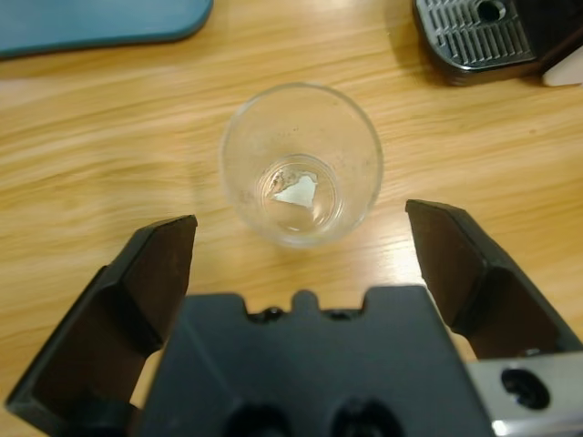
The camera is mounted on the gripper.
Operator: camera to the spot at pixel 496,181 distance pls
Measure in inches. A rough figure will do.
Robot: 8 inches
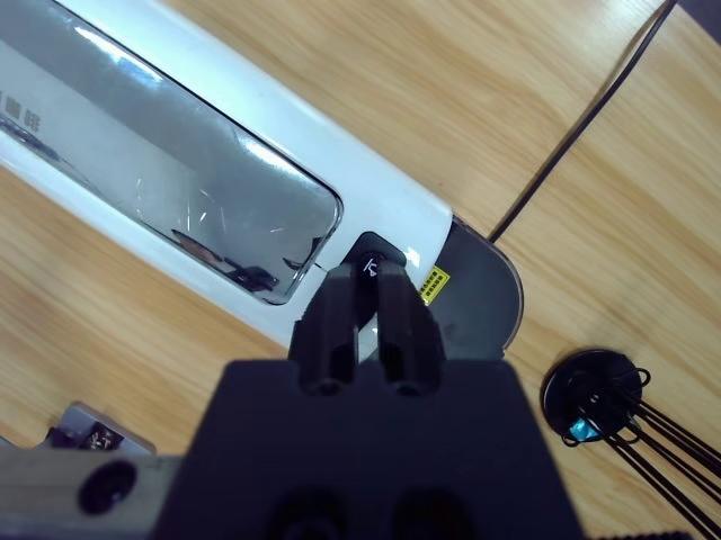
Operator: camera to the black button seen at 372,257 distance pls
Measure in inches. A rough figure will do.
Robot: 5 inches
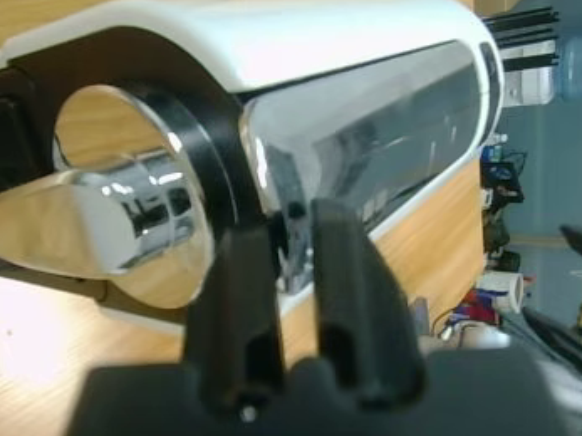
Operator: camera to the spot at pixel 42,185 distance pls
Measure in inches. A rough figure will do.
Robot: 5 inches
